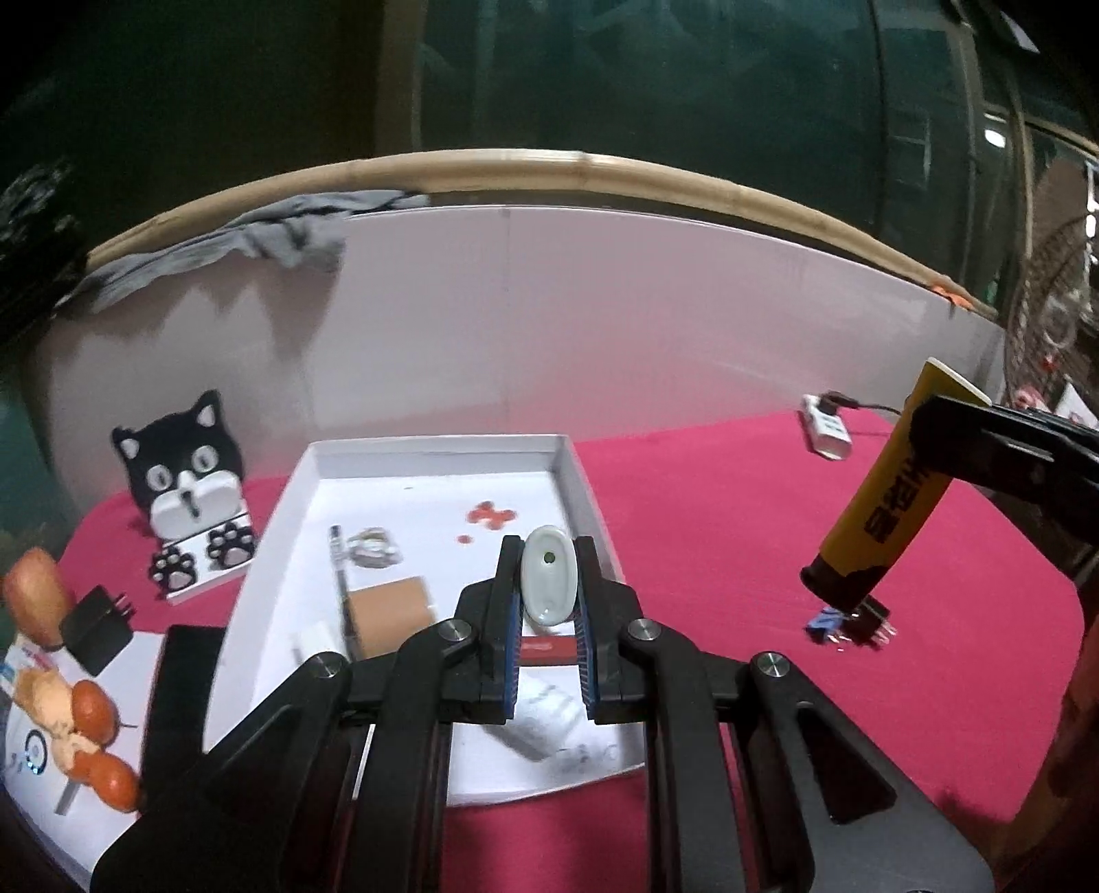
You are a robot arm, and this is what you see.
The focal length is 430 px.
Q1. If I pad the canvas so the white power strip ends up centred, which side needs the extra padding, right or left?
A1. right

Q2. With x increasing to the right across the image, is the x-coordinate of the blue clip greater than that of the tape roll?
A2. yes

Q3. If you cropped rows off the top of the photo one at a time, which of the tape roll or the white power strip would disappear first?
A3. the white power strip

Q4. Suppose a half-photo thumbnail must exclude the white power strip. Which half, left or right, should it show?
A4. left

Q5. In a list sorted by decreasing x-coordinate, would an object exactly at the image centre come before or after the blue clip?
A5. after

